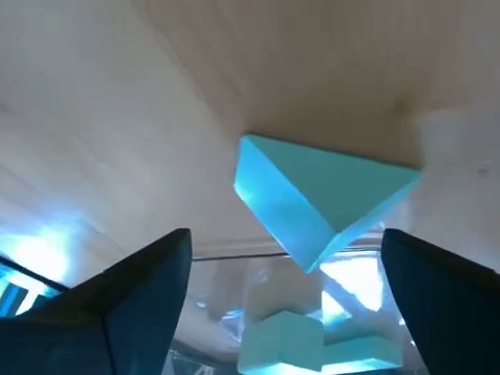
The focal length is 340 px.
The gripper's vertical error to the teal block at (318, 198), expressed in its own frame, is 2.0 centimetres up.
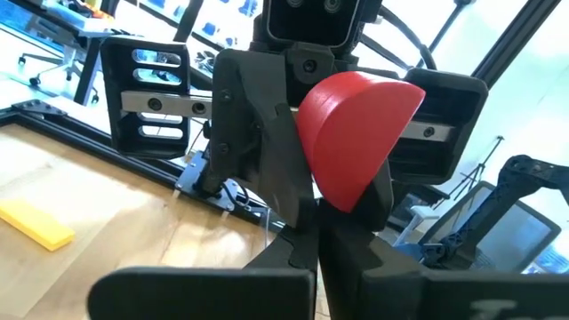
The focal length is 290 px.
The gripper's vertical error to the block, expressed in its own frame, is 3.2 centimetres up.
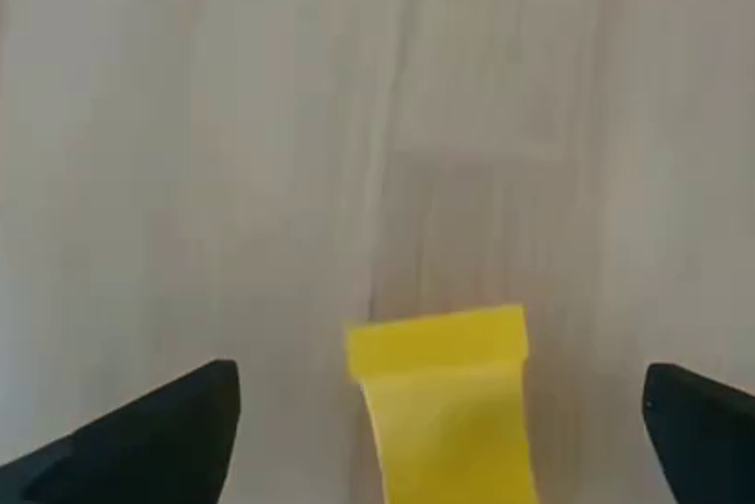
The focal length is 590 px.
The gripper's vertical error to the yellow bar block, expressed in its own frame, is 1.3 centimetres down.
